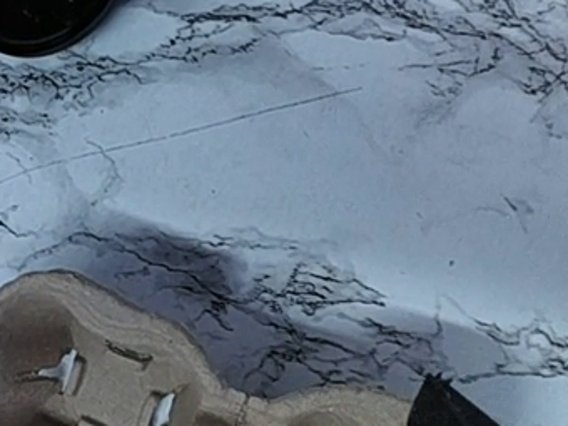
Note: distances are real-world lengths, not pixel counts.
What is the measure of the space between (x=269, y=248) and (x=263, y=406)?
0.223 ft

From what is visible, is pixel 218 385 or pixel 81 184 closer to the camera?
pixel 218 385

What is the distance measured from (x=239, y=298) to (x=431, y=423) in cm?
14.4

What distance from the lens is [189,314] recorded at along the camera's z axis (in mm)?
235

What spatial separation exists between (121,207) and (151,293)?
39mm

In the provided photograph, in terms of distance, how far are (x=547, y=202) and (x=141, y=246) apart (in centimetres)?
17.2

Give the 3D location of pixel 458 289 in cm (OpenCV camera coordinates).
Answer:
(7.1, 3.2, 22.8)

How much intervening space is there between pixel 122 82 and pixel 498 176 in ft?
0.546

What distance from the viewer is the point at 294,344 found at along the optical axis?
0.760 feet

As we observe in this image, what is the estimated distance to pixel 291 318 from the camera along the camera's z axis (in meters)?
0.232

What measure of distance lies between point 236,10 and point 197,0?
0.018 metres

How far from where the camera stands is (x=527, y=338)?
22.5 cm

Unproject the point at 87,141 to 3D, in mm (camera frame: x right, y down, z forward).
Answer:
(-86, -31, 242)

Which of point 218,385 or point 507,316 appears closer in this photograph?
point 218,385

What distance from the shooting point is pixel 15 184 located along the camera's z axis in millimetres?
244

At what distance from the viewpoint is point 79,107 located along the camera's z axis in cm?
24.3

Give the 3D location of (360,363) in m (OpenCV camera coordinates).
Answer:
(0.032, 0.061, 0.230)

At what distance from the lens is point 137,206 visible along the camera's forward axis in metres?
0.239

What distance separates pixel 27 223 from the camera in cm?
24.2

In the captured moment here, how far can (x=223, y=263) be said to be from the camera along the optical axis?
23.5cm

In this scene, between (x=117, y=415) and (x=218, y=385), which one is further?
(x=117, y=415)
